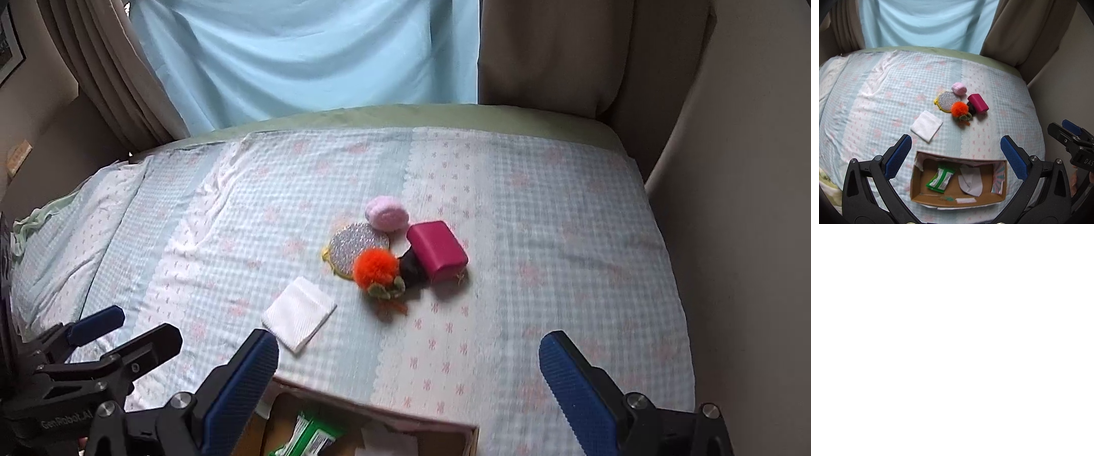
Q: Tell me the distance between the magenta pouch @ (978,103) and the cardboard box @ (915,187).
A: Approximately 16.7 inches
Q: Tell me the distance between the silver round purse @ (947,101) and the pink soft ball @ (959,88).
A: Approximately 3.2 inches
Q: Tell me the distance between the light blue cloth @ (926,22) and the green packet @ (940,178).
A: Approximately 41.2 inches
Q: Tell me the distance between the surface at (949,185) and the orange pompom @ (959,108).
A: Approximately 12.4 inches
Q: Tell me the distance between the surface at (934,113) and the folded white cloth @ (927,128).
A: Approximately 3.0 inches
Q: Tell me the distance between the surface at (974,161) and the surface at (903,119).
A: Approximately 12.9 inches
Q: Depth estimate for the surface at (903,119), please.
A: Approximately 16.3 inches
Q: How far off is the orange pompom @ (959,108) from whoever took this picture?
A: Approximately 16.8 inches
